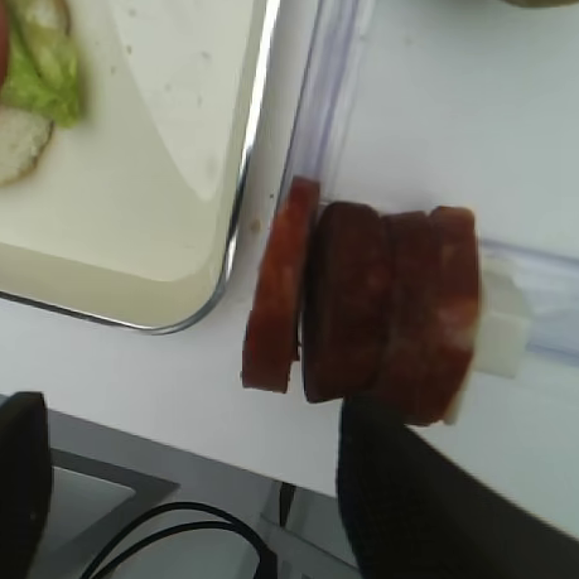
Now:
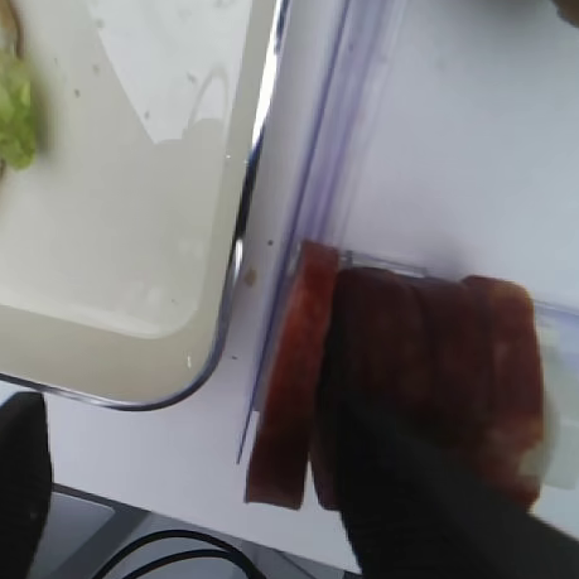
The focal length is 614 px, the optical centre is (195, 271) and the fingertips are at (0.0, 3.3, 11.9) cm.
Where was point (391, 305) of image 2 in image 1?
[363, 221]
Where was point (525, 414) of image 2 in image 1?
[464, 296]
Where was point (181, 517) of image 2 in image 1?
[192, 449]
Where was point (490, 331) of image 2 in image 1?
[439, 237]
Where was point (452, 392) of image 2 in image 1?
[407, 284]
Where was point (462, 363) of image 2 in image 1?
[415, 261]
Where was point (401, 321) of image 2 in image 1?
[367, 232]
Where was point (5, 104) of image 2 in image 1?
[57, 74]
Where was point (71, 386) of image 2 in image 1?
[100, 314]
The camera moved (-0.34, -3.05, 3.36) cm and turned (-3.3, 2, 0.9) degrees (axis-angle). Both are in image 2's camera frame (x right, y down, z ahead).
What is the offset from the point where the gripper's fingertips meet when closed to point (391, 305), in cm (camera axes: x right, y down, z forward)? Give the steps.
Same point in image 1: (363, 221)
Lens distortion: small
Corrected for the turn = (363, 221) rotated by (3.3, -2, -0.9) degrees = (340, 183)
Shift in y = 183 - 305 = -122 px
Pixels from centre = 183 - 271 = -88 px
Depth = (focal length × move down - pixels from centre × move ahead) / shift = (614 × (-3.05) - (-88) × 3.36) / (-122) = (-1872.7 - (-295.68)) / (-122) = -1577.02 / (-122) = 12.9 cm
Right of the camera = (x - centre x) × depth / focal length = (391 - 195) × 12.9 / 614 = 4.1 cm
Down from the camera = (y - centre y) × depth / focal length = (305 - 271) × 12.9 / 614 = 0.7 cm
Offset = (right, down, depth) - fingertips = (4.1, 0.7, 12.9) - (0.0, 3.3, 11.9) = (4.1, -2.6, 1.0) cm
Between the fingers? no
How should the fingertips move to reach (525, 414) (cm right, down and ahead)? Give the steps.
Same point in image 1: (464, 296)
Lens distortion: small
Corrected for the turn = (464, 296) rotated by (3.3, -2, -0.9) degrees = (439, 257)
Shift in y = 257 - 414 = -157 px
Pixels from centre = 257 - 271 = -14 px
Depth = (focal length × move down - pixels from centre × move ahead) / shift = (614 × (-3.05) - (-14) × 3.36) / (-157) = (-1872.7 - (-47.04)) / (-157) = -1825.66 / (-157) = 11.6 cm
Right of the camera = (x - centre x) × depth / focal length = (525 - 195) × 11.6 / 614 = 6.2 cm
Down from the camera = (y - centre y) × depth / focal length = (414 - 271) × 11.6 / 614 = 2.7 cm
Offset = (right, down, depth) - fingertips = (6.2, 2.7, 11.6) - (0.0, 3.3, 11.9) = (6.2, -0.6, -0.3) cm
Between the fingers? no
